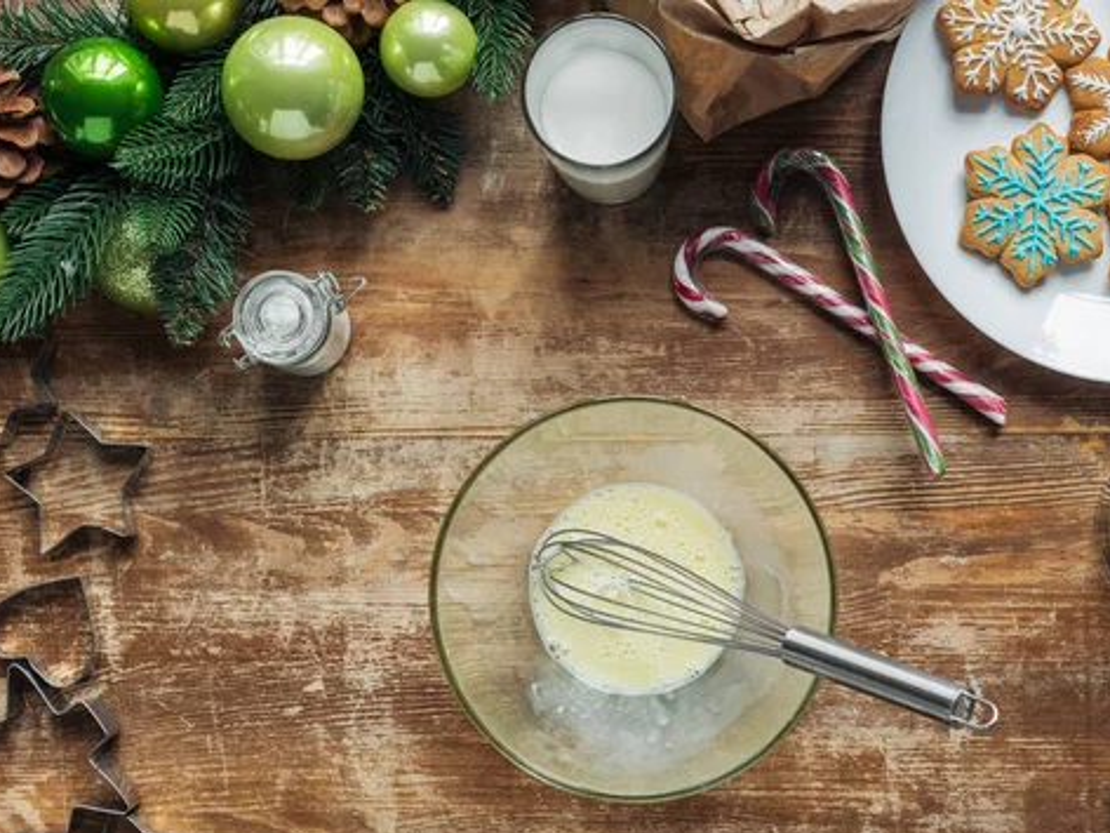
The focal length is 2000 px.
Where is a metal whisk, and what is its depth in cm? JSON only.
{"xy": [732, 624], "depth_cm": 97.6}
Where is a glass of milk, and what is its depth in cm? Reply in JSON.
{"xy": [603, 104], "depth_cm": 99.2}
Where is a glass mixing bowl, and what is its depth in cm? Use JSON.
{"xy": [558, 700], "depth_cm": 99.5}
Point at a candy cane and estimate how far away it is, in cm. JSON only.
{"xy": [819, 300], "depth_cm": 102.1}
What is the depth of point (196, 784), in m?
1.040
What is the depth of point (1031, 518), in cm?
103.0
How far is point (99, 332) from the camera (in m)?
1.041
